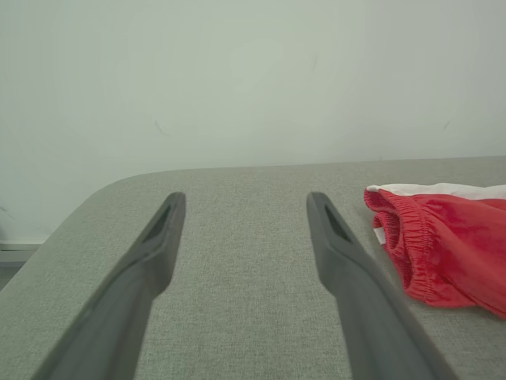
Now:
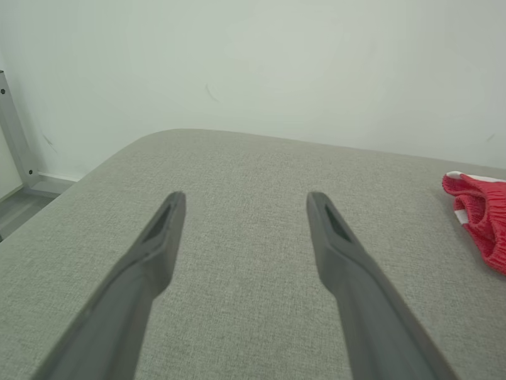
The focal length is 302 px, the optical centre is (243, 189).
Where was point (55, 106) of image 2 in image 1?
[0, 170]
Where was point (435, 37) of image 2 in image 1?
[372, 38]
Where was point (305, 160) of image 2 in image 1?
[265, 192]
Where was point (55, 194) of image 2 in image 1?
[19, 262]
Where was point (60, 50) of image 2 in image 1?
out of view
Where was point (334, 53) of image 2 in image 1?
[276, 69]
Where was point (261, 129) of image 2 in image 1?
[219, 156]
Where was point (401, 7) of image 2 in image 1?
[333, 15]
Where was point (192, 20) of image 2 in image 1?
[126, 60]
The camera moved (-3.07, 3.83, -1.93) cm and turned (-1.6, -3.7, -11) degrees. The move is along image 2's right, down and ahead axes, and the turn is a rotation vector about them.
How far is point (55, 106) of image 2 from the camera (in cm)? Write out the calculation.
Same point in image 1: (0, 170)
Lens distortion: too large to triangulate
Depth by eye ≈ 70.1 cm
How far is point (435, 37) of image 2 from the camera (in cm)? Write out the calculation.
Same point in image 1: (372, 38)
Lens distortion: too large to triangulate
Depth by eye ≈ 51.2 cm
